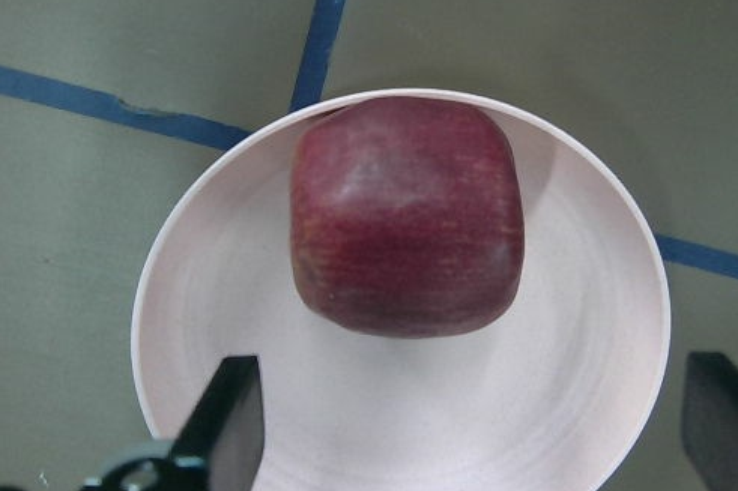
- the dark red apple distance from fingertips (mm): 52
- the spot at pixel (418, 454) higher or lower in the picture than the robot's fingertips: lower
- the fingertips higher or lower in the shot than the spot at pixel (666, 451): higher
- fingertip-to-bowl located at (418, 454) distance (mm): 156
